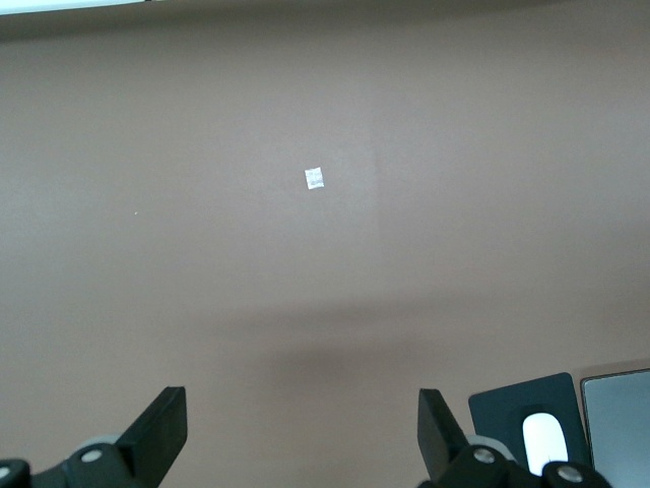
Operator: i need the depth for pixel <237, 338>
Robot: Approximately 61.2 centimetres.
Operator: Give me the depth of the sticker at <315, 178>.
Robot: Around 59.5 centimetres.
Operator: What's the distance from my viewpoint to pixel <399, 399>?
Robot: 61.0 centimetres.
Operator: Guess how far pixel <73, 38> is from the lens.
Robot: 59.1 centimetres, roughly.
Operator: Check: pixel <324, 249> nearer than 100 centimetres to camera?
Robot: Yes
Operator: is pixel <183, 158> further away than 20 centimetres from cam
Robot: Yes
